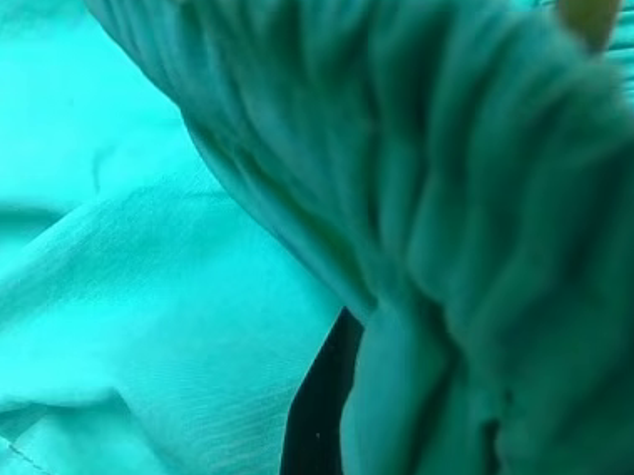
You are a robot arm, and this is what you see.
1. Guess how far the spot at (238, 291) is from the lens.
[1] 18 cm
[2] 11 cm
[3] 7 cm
2
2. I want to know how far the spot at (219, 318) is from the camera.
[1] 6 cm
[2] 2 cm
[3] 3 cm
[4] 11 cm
4
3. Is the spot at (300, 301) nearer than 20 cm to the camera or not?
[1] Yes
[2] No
1
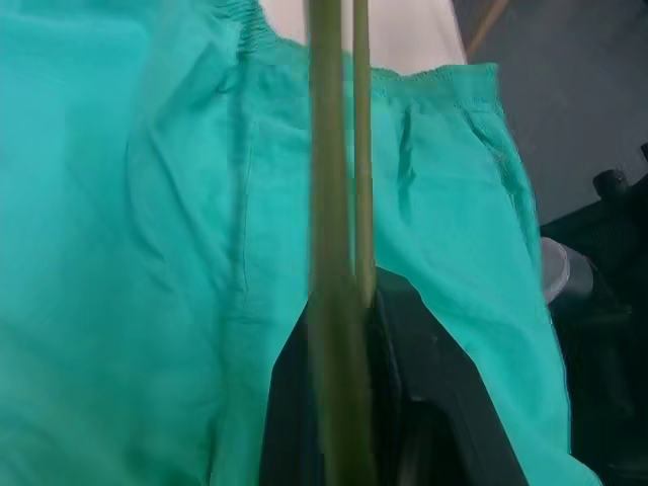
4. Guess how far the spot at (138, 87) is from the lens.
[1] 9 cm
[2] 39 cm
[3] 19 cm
3
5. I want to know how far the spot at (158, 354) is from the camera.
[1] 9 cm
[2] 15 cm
2
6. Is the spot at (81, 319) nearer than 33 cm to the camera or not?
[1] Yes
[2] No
1
